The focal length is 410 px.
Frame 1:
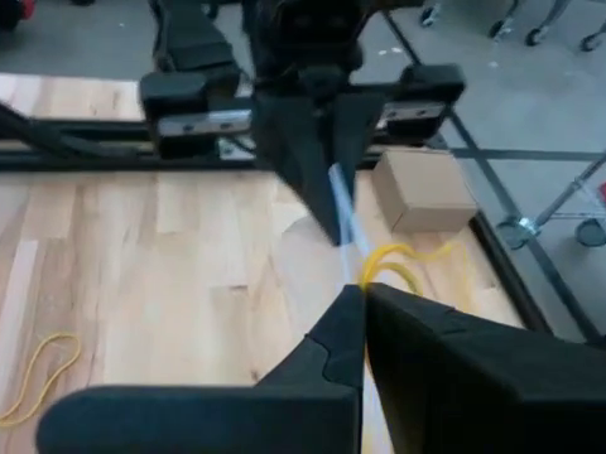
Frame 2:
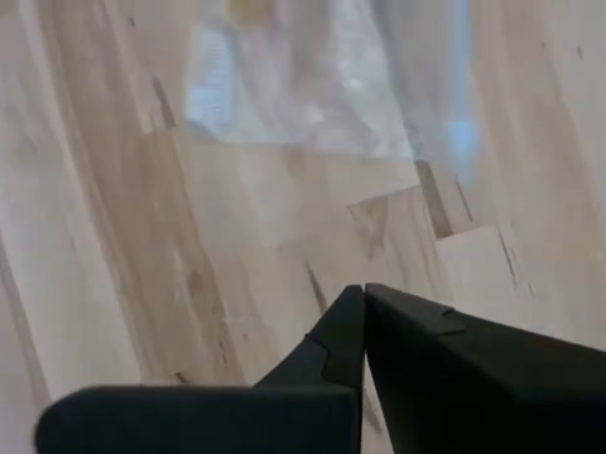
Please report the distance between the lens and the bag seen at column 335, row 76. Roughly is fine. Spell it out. Nine inches.
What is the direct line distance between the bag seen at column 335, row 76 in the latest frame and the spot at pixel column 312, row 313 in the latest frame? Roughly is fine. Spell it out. Five inches.
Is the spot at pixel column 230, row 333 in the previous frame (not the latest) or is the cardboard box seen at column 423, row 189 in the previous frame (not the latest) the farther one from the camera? The cardboard box seen at column 423, row 189 in the previous frame (not the latest).
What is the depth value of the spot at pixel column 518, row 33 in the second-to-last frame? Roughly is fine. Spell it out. One hundred seventeen inches.
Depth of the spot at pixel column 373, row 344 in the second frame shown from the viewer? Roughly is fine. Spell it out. Three inches.
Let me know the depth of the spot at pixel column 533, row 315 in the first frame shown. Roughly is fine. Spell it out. Eighteen inches.
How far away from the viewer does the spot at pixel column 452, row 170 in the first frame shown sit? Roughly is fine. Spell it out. Twenty-two inches.
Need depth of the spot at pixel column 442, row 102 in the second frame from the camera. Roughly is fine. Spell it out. Nine inches.
